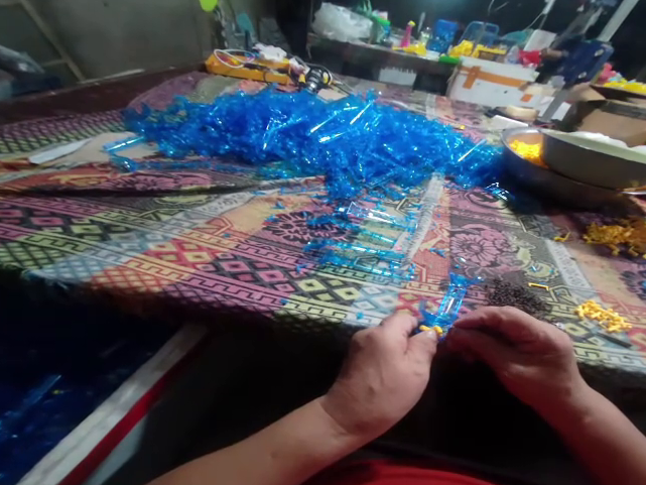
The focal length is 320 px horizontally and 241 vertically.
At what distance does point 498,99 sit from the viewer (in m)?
2.00

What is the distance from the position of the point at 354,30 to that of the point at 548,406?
323.1cm

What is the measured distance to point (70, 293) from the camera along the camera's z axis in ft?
1.21

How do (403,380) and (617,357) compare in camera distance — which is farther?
(617,357)

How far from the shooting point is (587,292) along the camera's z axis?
39.5 centimetres

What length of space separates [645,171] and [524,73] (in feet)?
7.55

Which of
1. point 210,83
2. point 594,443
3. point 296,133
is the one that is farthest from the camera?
point 210,83

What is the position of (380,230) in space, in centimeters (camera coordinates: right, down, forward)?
(9.0, -2.2, 47.4)

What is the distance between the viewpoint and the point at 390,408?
0.20m

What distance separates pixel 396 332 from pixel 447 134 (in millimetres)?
670

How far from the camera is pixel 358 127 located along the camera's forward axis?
641 millimetres

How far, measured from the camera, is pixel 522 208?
57.7 cm

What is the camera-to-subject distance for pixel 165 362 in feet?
1.38

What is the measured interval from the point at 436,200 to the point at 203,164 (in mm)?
424

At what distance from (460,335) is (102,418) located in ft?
1.27

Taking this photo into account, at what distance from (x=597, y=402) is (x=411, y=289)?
219mm

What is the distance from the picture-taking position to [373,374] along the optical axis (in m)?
0.21

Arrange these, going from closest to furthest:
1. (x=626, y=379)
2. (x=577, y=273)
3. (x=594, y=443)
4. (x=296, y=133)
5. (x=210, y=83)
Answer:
(x=594, y=443), (x=626, y=379), (x=577, y=273), (x=296, y=133), (x=210, y=83)

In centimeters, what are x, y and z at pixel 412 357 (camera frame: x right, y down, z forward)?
(6.6, 11.1, 22.0)

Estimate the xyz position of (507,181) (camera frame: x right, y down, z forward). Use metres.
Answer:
(0.393, -0.173, 0.628)

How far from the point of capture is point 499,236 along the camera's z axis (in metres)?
0.49

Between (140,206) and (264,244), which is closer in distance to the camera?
(264,244)

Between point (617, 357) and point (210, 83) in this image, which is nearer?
point (617, 357)
